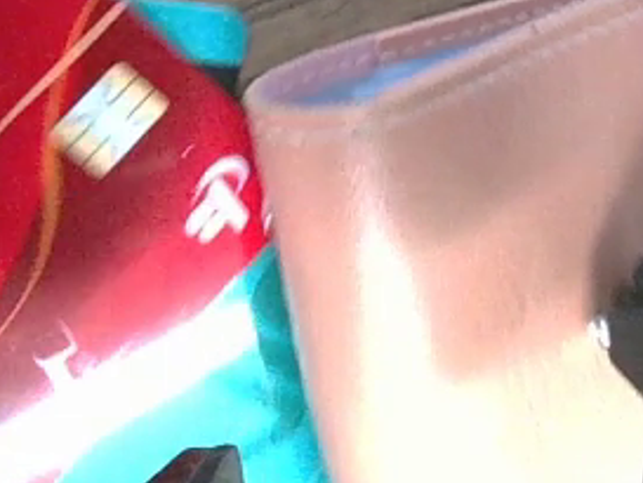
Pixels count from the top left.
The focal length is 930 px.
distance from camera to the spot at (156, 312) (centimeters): 12
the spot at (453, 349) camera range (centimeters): 12
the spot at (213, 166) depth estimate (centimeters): 12
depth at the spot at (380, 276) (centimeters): 11
